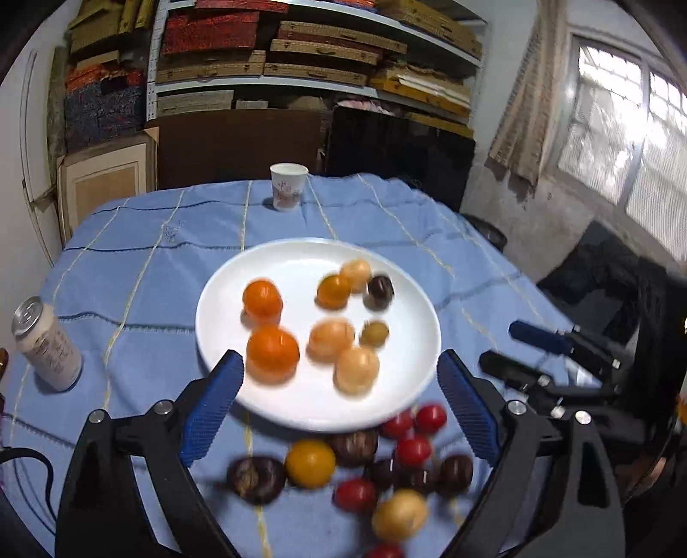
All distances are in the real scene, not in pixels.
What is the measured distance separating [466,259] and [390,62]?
4.755 ft

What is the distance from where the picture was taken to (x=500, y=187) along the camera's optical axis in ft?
4.550

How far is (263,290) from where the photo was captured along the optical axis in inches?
9.85

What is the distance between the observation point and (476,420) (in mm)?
72

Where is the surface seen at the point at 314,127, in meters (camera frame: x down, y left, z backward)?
(-0.780, 0.126, -1.161)

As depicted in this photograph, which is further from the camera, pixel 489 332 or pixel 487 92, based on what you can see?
pixel 487 92

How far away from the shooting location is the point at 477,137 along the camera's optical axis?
1.436 metres

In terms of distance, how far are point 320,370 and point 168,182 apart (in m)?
1.269

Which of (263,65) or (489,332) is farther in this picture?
(263,65)

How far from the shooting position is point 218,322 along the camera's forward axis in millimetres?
245

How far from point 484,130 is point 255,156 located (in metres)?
1.467

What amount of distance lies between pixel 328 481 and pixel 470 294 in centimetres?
33.6

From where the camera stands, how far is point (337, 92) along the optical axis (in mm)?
1160

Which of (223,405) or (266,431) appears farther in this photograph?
(266,431)

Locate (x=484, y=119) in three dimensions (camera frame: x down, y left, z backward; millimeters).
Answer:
(-1102, -982, -1335)

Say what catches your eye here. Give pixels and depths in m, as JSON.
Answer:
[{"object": "blue-clothed bench", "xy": [129, 266], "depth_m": 0.303}, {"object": "dark fruit", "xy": [379, 292], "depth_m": 0.308}, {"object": "white plate", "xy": [275, 262], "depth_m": 0.332}]

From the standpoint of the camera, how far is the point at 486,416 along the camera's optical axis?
0.219 feet

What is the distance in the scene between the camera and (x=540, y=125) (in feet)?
2.950
